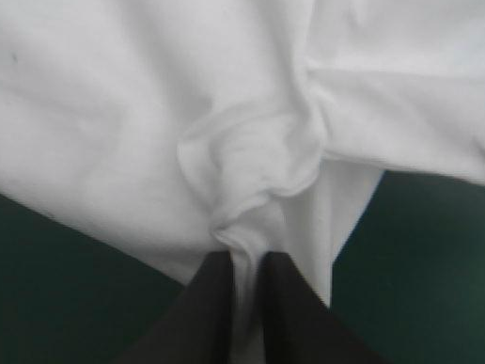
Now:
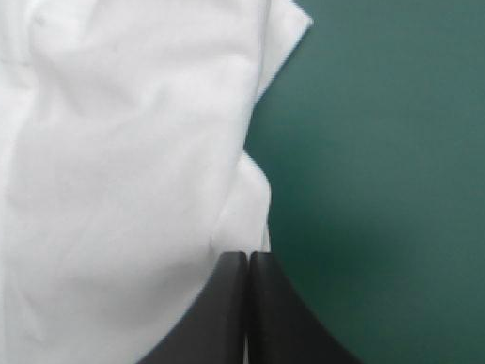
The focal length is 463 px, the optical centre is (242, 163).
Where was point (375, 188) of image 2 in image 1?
out of view
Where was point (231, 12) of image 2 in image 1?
out of view
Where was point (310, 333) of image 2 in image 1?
on the gripper
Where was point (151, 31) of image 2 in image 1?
out of view
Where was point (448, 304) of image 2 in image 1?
out of view
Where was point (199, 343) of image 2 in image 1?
on the gripper
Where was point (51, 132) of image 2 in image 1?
out of view
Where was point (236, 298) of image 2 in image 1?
on the gripper
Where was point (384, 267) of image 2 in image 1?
out of view
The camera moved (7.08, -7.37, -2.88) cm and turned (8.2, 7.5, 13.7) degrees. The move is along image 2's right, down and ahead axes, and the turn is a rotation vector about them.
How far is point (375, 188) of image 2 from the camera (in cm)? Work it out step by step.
Match in image 1: out of view, so can't triangulate
Depth by eye: about 16.9 cm
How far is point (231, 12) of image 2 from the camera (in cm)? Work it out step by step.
Match in image 1: out of view, so can't triangulate
Depth by eye: about 16.4 cm
